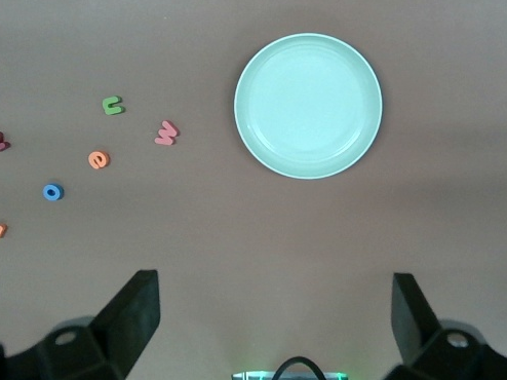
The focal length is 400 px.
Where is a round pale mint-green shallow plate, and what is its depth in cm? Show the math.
Location: (308, 99)
Edges: (234, 105), (381, 105)
Size in pixels = 381 − 234 = 147 px
Physical size ≈ 19.8 cm
Depth = focal length × physical size / size in pixels = 400 × 19.8 / 147 = 53.9 cm
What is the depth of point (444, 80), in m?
0.549
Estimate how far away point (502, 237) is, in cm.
60.4
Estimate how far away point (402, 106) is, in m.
0.558
